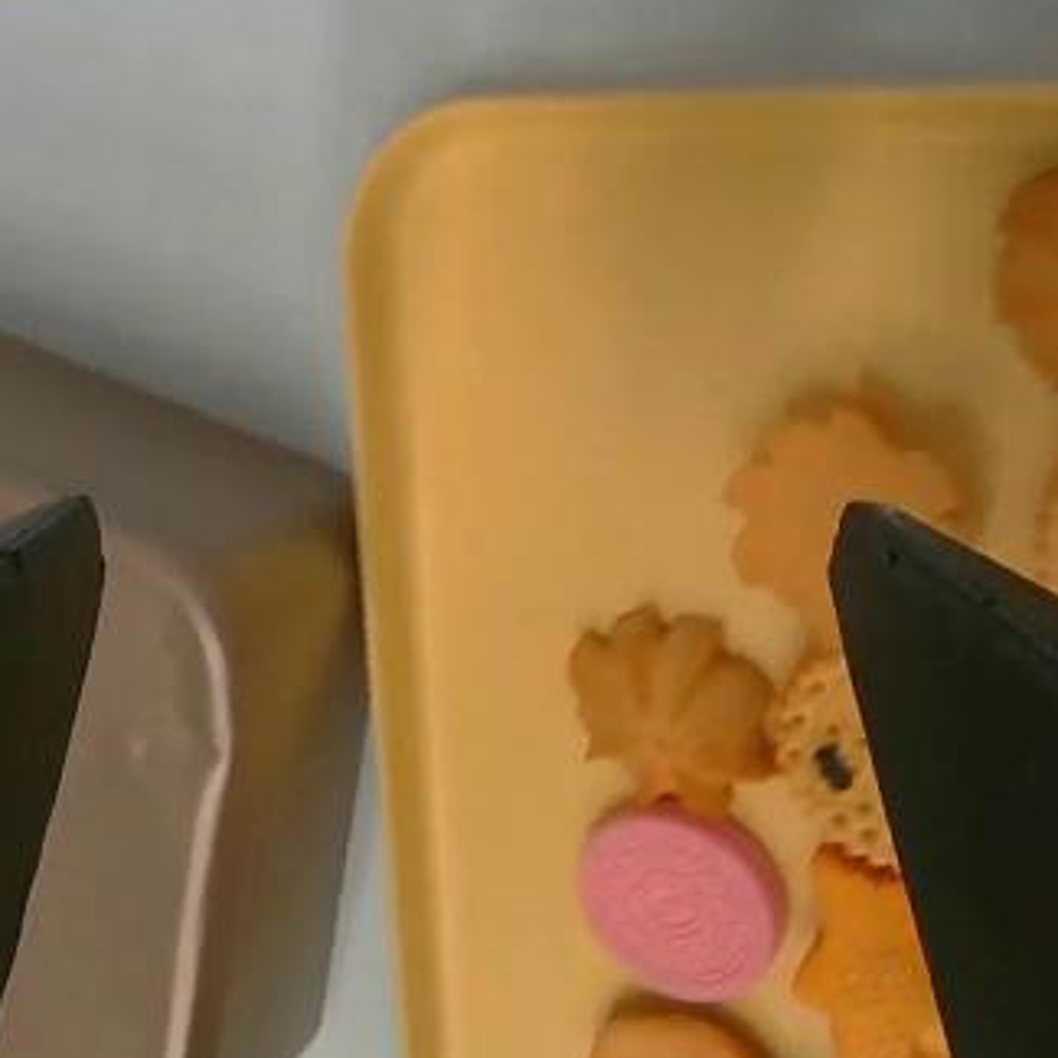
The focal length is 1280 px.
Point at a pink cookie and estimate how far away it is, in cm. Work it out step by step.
Pixel: (680, 899)
Edges: (579, 874), (783, 931)
Apparent span = √((783 - 579)² + (931 - 874)²) = 212 px
True span ≈ 4.5 cm
Distance from the camera = focal length · true span / apparent span = 1280 · 4.5 / 212 = 27.2 cm
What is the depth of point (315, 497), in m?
0.28
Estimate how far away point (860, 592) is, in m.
0.14
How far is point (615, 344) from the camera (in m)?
0.25
